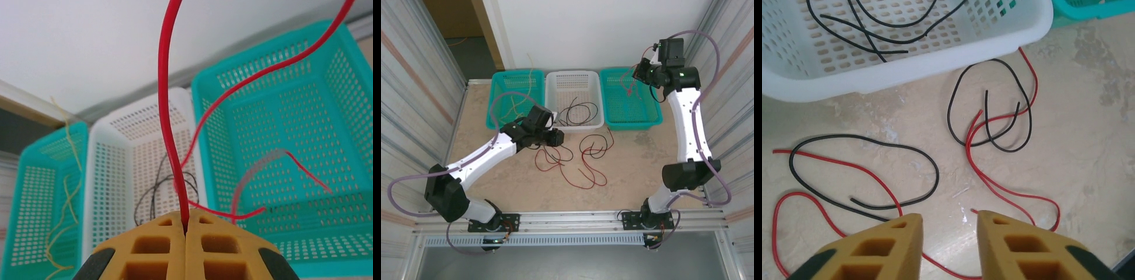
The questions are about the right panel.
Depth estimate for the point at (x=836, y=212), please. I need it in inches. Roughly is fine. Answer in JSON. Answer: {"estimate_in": 9}
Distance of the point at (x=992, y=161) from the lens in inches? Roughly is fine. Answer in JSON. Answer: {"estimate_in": 12}
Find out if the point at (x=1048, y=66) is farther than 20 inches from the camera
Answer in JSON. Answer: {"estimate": false}
